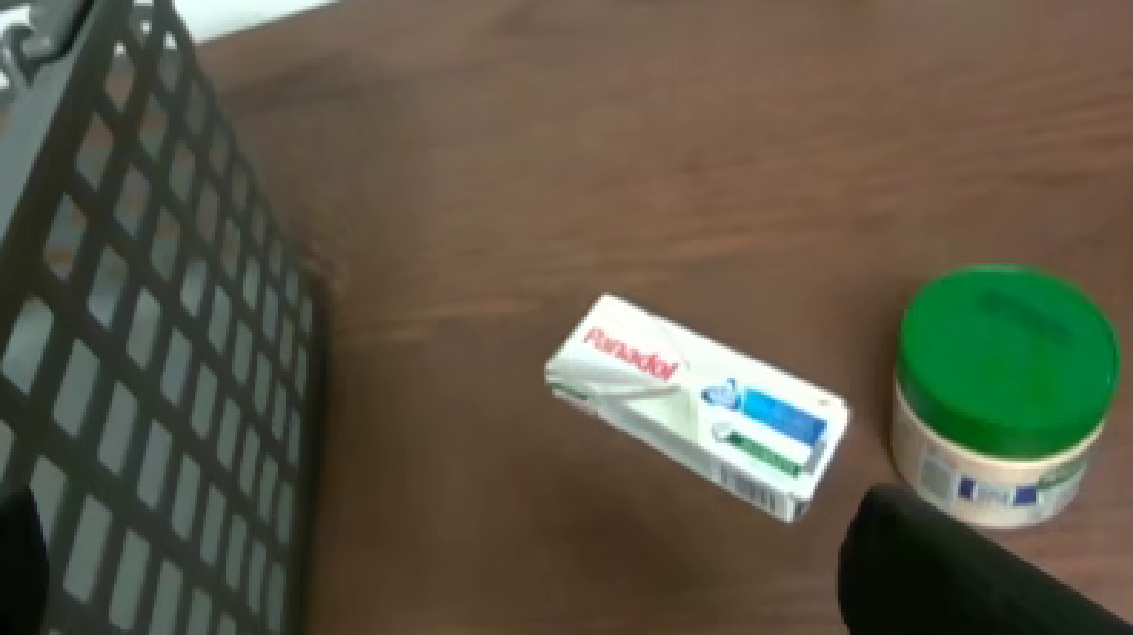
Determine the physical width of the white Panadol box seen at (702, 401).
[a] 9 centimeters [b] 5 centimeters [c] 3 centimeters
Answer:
b
